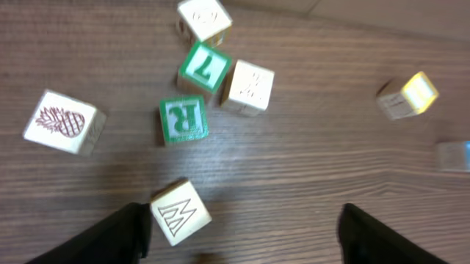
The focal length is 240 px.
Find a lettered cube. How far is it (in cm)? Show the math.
Position in the image: (66, 125)
Edge pixels: (57, 148), (74, 99)
Apparent size = √((74 − 57)² + (148 − 99)²) = 52 px
True size ≈ 3.1 cm
Depth = focal length × true size / apparent size = 240 × 3.1 / 52 = 14.3 cm
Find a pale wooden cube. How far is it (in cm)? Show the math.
Position in the image: (180, 212)
Edge pixels: (167, 190), (192, 233)
Apparent size = √((192 − 167)² + (233 − 190)²) = 50 px
True size ≈ 3.3 cm
Depth = focal length × true size / apparent size = 240 × 3.3 / 50 = 15.8 cm
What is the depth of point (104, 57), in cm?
18.4
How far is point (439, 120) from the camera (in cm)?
27.5
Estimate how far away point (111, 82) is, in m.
0.183
